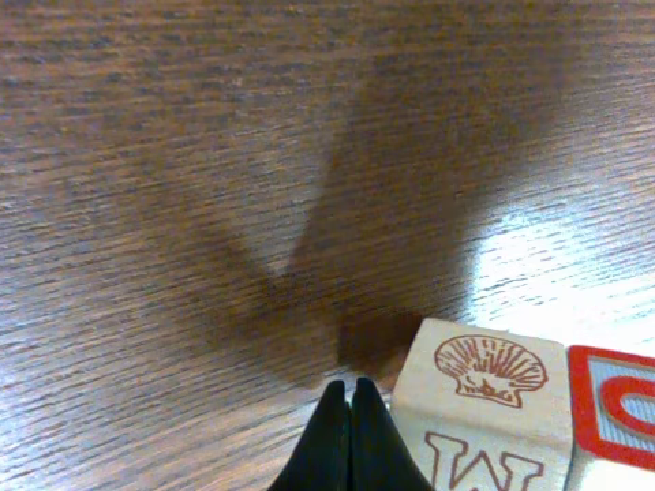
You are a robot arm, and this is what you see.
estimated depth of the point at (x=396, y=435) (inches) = 2.7
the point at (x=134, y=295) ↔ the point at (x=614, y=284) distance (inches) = 4.9
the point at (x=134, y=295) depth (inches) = 3.1
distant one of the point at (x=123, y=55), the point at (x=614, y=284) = point at (x=614, y=284)
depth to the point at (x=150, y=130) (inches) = 2.8
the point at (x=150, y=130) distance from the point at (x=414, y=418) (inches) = 2.6
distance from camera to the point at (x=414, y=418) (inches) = 3.2
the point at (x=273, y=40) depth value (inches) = 2.8
